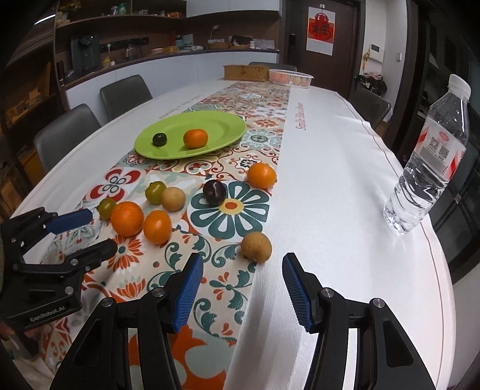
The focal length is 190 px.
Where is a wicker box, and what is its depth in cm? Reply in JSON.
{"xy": [246, 72], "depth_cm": 85.4}
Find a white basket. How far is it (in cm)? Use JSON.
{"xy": [290, 78], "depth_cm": 78.6}
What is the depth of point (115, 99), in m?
0.78
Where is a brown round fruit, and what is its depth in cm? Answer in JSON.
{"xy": [256, 247], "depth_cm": 15.2}
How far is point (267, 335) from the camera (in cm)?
11.9
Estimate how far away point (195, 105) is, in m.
0.51
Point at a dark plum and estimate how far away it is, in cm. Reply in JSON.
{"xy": [214, 193], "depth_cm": 20.0}
